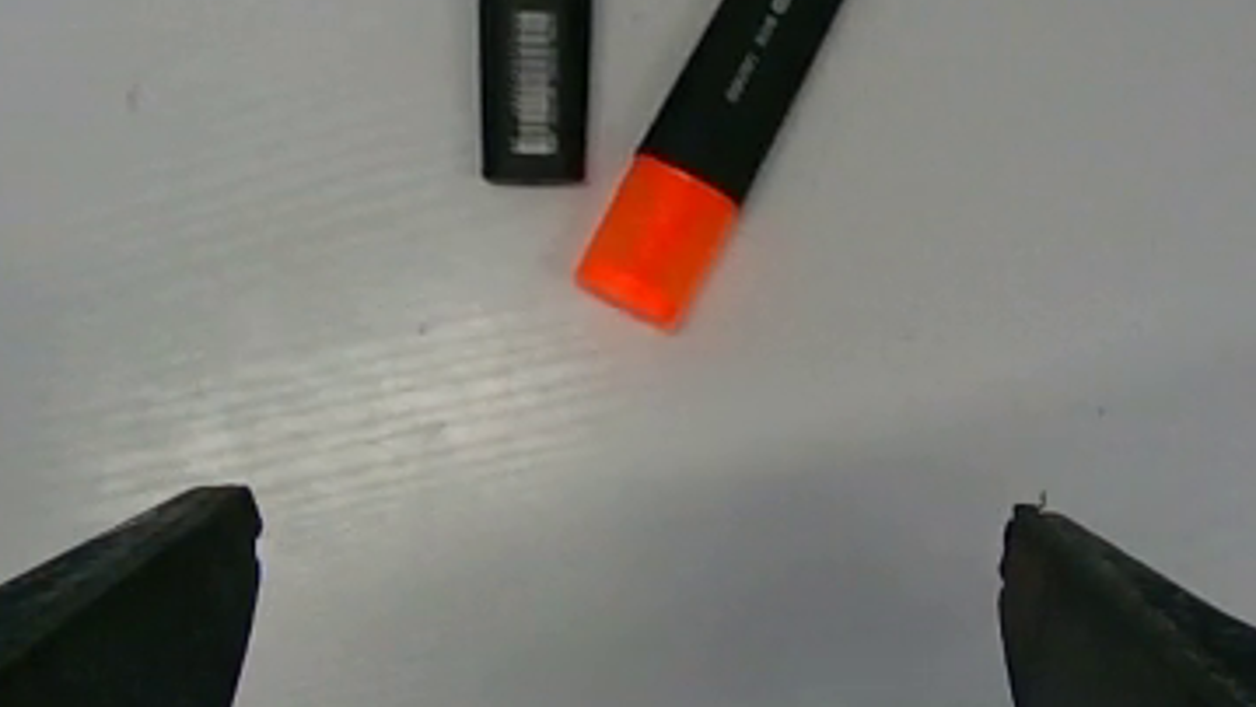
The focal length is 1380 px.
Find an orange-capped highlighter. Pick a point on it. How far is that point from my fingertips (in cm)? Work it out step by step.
Where the fingertips would meet: at (619, 531), depth ≈ 14.9 cm
Orange-capped highlighter: at (669, 215), depth ≈ 30.8 cm
Ahead = object depth - fingertip depth = 30.8 - 14.9 = 15.9 cm
Right of the fingertips ≈ 0.5 cm
Down from the fingertips ≈ -5.3 cm
Straight-line distance = sqrt(ahead^2 + right^2 + down^2) = sqrt(15.9^2 + 0.5^2 + (-5.3)^2) = 16.8 cm
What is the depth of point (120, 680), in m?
0.116
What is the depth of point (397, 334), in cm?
31.8
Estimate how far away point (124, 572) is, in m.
0.117
